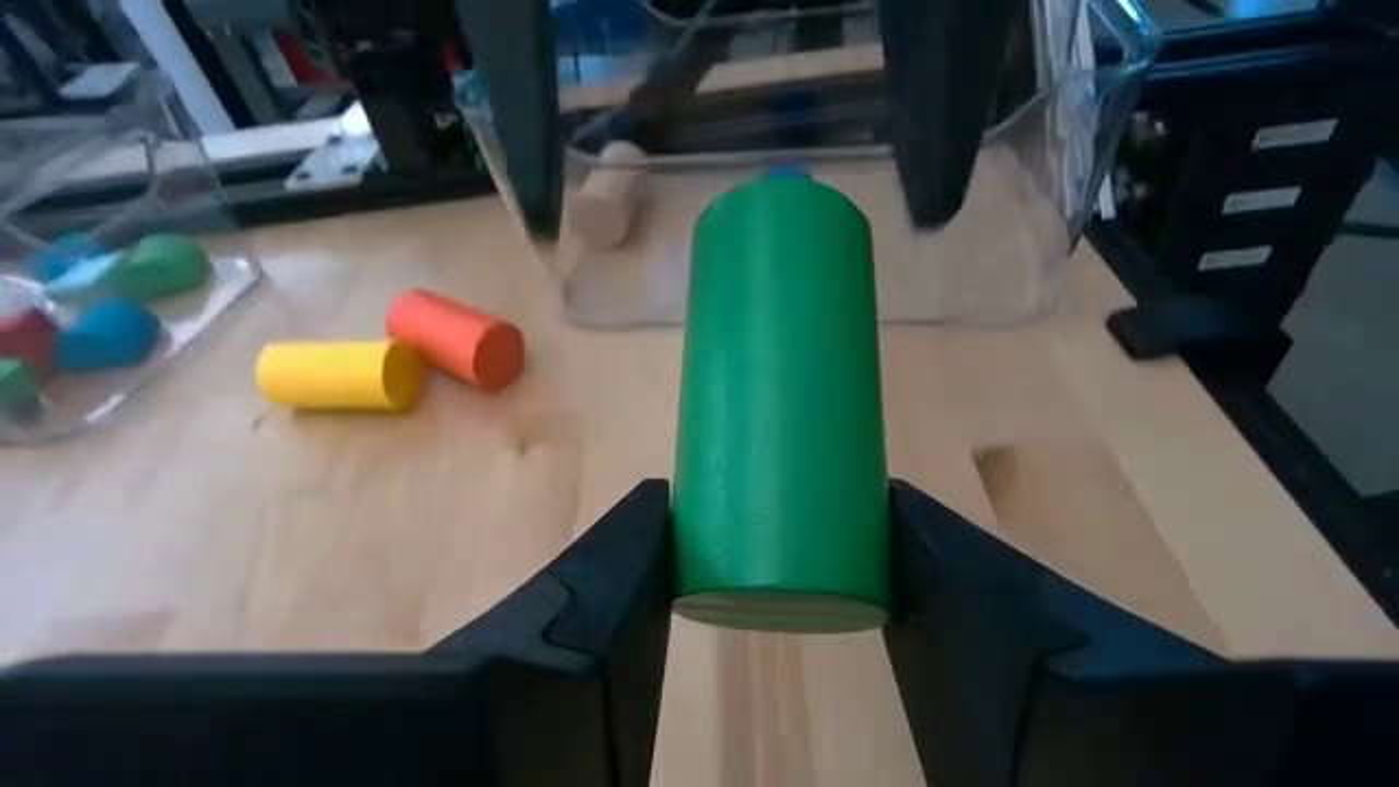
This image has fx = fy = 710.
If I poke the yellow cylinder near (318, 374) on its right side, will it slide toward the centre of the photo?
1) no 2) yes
1
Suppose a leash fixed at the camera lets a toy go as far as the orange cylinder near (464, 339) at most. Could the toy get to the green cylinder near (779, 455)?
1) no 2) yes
2
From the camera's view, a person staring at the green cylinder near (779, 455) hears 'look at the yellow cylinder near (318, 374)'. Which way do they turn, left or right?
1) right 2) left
2
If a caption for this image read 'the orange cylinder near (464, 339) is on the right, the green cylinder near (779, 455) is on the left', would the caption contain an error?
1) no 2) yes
2
